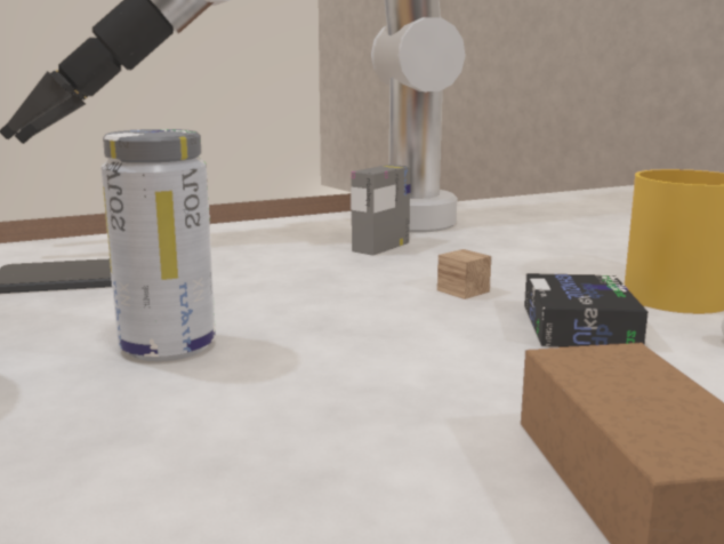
> The block near (464,273) or point (568,301): which one is nearer the camera?
Point (568,301).
> So is the box near (584,310) further from the camera than 89 centimetres, would you say?
No.
> 22 centimetres: is point (207,330) farther than that from the camera?
Yes.
> How far into the scene is point (560,261), counting from the camera? Round it. Write numbers in words.
Seventy-three centimetres.
> Need depth of the mug near (680,241) from the camera. Round it. Write numbers in words.
Fifty-seven centimetres.
